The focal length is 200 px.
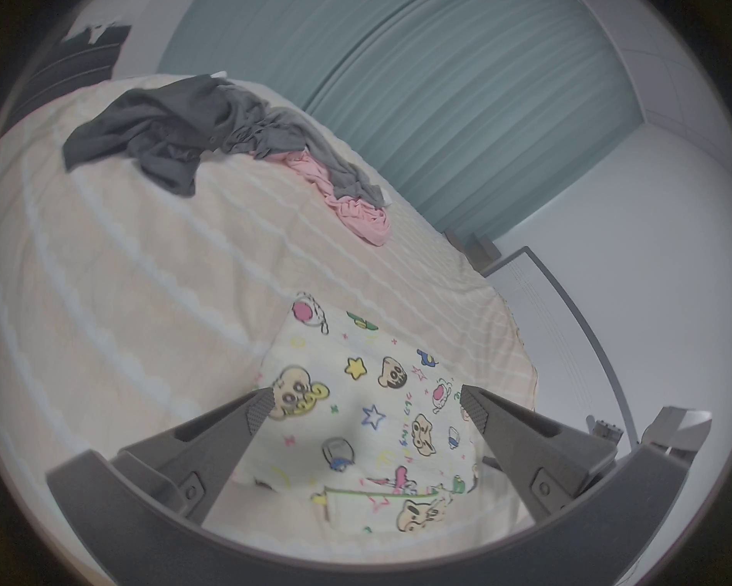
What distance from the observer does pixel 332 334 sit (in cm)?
19.6

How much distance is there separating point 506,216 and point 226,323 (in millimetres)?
1892

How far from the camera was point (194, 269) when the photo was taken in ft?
0.532

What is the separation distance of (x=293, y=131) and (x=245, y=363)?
463mm

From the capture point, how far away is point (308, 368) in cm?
16.0

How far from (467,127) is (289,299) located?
59.96 inches

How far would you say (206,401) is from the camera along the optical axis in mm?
117

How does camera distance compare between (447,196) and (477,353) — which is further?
(447,196)

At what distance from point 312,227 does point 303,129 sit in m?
0.259

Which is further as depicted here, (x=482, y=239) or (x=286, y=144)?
(x=482, y=239)

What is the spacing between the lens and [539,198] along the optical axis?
1.210 metres

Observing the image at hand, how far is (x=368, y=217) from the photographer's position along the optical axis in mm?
427

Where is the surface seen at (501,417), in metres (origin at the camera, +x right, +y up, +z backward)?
(0.050, -0.046, -0.057)

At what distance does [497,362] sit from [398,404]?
1.842ft

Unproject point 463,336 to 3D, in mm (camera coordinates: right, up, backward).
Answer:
(280, -127, -536)

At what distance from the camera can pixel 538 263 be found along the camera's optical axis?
1082 mm

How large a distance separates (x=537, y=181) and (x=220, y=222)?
1941 millimetres

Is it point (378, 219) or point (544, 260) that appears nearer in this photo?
point (378, 219)

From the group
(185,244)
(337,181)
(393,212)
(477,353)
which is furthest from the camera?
(393,212)

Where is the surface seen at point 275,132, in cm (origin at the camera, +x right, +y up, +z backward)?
(-18.1, 32.0, -31.0)

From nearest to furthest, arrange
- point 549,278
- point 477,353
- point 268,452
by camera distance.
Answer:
point 268,452 < point 477,353 < point 549,278

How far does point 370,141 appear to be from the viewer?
1.124 metres

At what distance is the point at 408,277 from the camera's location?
494 mm
